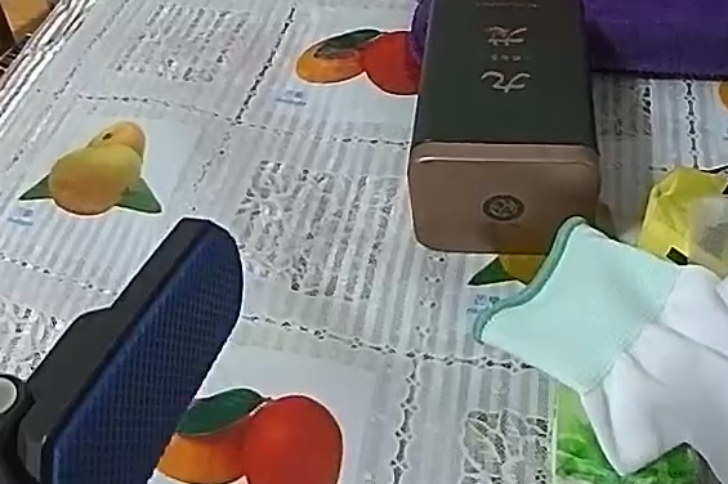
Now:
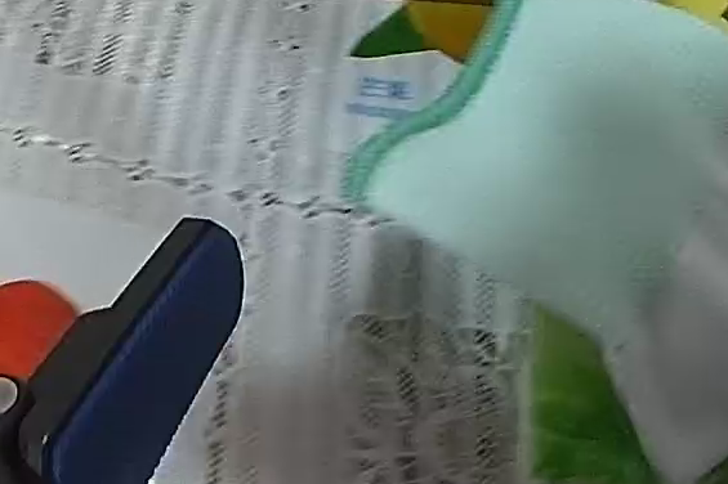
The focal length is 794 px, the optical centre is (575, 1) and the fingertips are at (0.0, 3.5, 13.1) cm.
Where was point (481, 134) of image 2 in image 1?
[531, 318]
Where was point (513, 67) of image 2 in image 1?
[552, 286]
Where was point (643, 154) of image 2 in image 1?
[608, 321]
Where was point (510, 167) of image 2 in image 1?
[545, 333]
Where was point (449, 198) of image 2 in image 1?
[515, 346]
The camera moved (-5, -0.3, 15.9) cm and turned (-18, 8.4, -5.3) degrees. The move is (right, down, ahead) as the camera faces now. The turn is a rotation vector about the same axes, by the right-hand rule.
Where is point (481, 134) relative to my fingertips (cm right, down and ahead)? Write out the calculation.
Same point in image 1: (531, 318)
Lens distortion: too large to triangulate
Depth by eye: about 14.6 cm
Right of the camera = (x - centre x) * depth / focal length = (481 - 575) * 14.6 / 794 = -1.7 cm
Down from the camera = (y - centre y) * depth / focal length = (134 - 1) * 14.6 / 794 = 2.4 cm
Offset = (right, down, depth) - fingertips = (-1.7, 2.4, 14.6) - (0.0, 3.5, 13.1) = (-1.7, -1.1, 1.5) cm
If I closed now, would that point be between the fingertips? no
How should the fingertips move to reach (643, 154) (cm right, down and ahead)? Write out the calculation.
Same point in image 1: (608, 321)
Lens distortion: significant, but it mostly cancels in the depth
With the camera's turn undone = (608, 321) rotated by (18, -8.4, 5.3) degrees = (476, 53)
Shift in x = 476 - 643 = -167 px
Pixels from centre = 476 - 575 = -99 px
Depth = (focal length * move right - pixels from centre * move ahead) / shift = (794 * (-5) - (-99) * 15.9) / (-167) = (-3970 - (-1574.1)) / (-167) = -2395.9 / (-167) = 14.3 cm
Right of the camera = (x - centre x) * depth / focal length = (643 - 575) * 14.3 / 794 = 1.2 cm
Down from the camera = (y - centre y) * depth / focal length = (154 - 1) * 14.3 / 794 = 2.8 cm
Offset = (right, down, depth) - fingertips = (1.2, 2.8, 14.3) - (0.0, 3.5, 13.1) = (1.2, -0.7, 1.2) cm
If I closed now, would that point be between the fingertips? maybe
